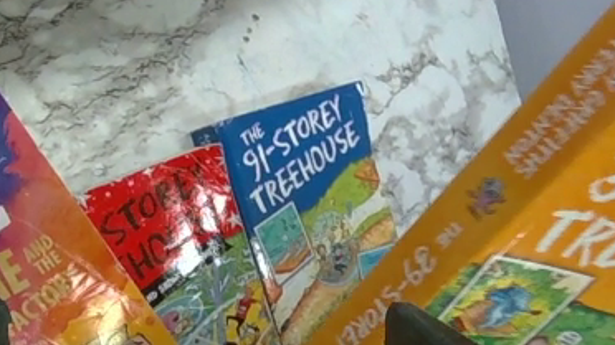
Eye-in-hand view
[request] Filling the blank in 'the orange Treehouse book seen at (581, 250) is to the ___ of the blue book seen at (316, 217)', which word makes it false, left or right?
[reply] left
[request] Seen by the camera, which item is not farther left, the blue book seen at (316, 217) or the orange Treehouse book seen at (581, 250)?
[reply] the orange Treehouse book
